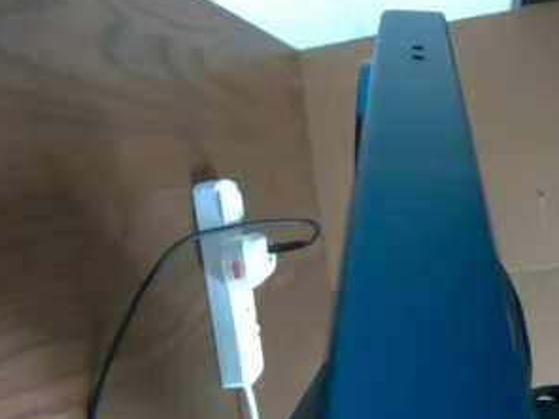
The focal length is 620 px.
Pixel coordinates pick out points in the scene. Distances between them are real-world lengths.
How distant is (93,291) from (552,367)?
73.3 centimetres

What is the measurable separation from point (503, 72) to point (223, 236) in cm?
53.7

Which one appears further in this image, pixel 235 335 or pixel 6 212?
pixel 235 335

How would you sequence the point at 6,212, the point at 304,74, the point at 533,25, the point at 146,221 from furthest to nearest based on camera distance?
1. the point at 304,74
2. the point at 533,25
3. the point at 146,221
4. the point at 6,212

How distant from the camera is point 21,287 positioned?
1.327 ft

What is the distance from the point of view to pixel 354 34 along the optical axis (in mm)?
971

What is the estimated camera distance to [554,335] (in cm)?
90.4

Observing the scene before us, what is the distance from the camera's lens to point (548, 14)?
2.818 ft

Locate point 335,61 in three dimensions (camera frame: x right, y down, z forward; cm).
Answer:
(9.4, -24.6, 101.0)

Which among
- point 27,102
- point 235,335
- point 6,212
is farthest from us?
point 235,335

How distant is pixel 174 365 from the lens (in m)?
0.557

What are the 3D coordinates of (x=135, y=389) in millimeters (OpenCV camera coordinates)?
(-106, 136, 498)

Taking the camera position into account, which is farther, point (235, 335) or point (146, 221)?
point (235, 335)

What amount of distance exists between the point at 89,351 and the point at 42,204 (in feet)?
0.350

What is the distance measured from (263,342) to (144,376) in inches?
9.81

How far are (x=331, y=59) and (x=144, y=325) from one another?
628 mm

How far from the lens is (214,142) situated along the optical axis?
2.245ft

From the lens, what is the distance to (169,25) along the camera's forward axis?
2.028 feet

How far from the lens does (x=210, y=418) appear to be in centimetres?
60.2

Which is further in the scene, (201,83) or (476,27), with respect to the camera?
(476,27)

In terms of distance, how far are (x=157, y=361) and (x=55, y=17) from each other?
27.6 cm

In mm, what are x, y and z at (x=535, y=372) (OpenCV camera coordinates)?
(400, 258, 920)

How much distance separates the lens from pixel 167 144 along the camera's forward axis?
0.591 meters
